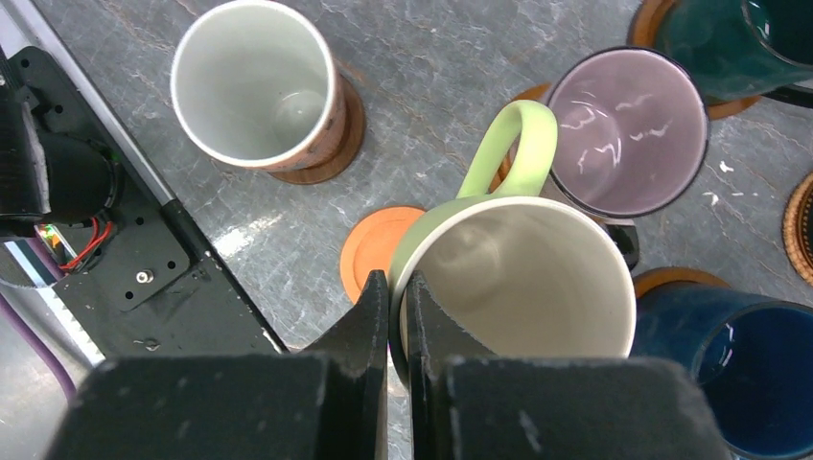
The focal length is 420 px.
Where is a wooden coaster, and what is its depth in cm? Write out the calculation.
Position in the image: (377, 234)
Endpoints: (345, 288), (397, 206)
Apparent span = √((397 - 345)² + (288 - 206)²) = 97 px
True span ≈ 7.2 cm
Depth = focal length × true span / apparent span = 420 × 7.2 / 97 = 31.2 cm
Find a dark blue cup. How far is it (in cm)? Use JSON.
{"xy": [735, 334], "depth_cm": 28.4}
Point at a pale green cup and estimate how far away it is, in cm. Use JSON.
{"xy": [506, 249], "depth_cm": 17.7}
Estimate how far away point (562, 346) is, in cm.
15.1
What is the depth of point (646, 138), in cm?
25.3
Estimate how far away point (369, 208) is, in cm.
31.2
